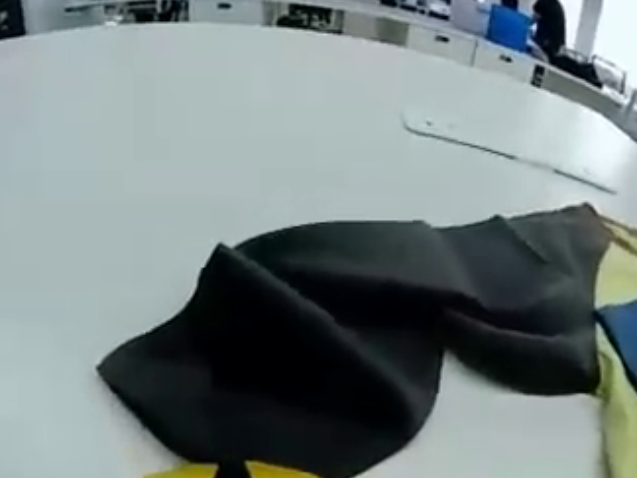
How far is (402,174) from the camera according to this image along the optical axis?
1.037 feet

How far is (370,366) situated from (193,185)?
169 millimetres

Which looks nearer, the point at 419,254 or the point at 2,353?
the point at 2,353

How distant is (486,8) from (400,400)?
2879 mm

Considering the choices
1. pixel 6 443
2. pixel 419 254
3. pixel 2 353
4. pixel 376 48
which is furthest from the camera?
pixel 376 48

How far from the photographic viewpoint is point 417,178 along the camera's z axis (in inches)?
12.49

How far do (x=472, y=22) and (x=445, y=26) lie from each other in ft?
1.118

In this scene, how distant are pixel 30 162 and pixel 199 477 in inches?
11.25

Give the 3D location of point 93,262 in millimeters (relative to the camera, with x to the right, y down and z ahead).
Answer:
(-111, 10, 186)

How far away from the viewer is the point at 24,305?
15.4 centimetres

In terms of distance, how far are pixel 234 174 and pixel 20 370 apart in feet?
0.611

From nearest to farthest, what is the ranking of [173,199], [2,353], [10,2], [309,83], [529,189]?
[2,353]
[173,199]
[529,189]
[309,83]
[10,2]

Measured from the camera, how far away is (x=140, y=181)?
252mm

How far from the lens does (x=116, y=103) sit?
374 millimetres

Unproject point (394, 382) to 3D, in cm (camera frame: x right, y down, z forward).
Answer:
(2.9, 5.1, 14.5)

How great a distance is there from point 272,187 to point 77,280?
0.136m

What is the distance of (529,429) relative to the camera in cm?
15.1

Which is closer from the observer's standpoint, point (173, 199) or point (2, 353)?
point (2, 353)

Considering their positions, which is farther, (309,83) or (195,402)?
(309,83)

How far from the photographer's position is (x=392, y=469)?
129 mm

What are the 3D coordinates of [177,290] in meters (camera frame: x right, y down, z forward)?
(-0.064, 0.023, 0.180)

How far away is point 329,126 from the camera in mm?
373

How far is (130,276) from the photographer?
18.2 centimetres
